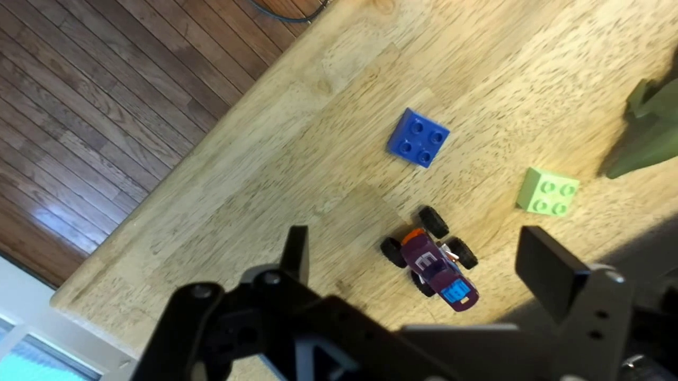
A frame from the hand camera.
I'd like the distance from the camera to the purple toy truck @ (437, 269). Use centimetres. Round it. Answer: 30 centimetres
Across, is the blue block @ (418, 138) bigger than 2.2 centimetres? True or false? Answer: true
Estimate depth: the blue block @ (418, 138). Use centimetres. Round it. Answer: 28 centimetres
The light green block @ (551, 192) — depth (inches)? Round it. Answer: 12 inches
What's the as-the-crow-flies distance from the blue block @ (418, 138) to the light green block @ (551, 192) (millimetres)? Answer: 112 millimetres
